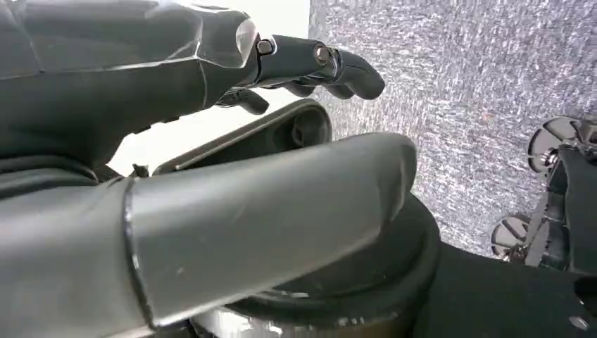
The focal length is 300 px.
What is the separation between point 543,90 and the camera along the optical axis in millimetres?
472

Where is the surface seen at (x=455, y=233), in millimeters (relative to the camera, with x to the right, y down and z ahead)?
(332, 138, 658)

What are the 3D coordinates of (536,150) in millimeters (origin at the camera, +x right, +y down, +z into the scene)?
(376, -33, 481)

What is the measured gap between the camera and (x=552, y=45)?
0.453 meters

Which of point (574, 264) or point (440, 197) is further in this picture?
point (440, 197)

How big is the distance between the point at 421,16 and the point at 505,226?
17.98 inches

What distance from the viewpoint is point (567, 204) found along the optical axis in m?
0.253

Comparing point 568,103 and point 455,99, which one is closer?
point 568,103

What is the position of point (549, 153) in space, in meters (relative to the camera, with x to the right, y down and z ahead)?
(0.341, -0.024, 0.414)

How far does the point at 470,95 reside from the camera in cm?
57.6

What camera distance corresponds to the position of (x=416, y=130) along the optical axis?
70.3 centimetres

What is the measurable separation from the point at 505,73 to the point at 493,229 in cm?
28.7

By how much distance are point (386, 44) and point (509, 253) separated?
529 millimetres

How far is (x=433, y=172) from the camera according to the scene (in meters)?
0.683

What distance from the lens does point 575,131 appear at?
1.416 ft

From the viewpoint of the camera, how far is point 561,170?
1.210ft

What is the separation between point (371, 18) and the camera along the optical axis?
763mm

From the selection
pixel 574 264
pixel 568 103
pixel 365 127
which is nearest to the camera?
pixel 574 264

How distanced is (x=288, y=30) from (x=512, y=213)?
0.845 m

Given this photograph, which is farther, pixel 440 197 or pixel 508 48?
pixel 440 197

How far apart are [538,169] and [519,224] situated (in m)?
0.103

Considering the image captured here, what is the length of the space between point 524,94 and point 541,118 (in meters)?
0.048

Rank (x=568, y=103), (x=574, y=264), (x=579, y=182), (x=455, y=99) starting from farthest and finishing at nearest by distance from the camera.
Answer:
(x=455, y=99) → (x=568, y=103) → (x=579, y=182) → (x=574, y=264)
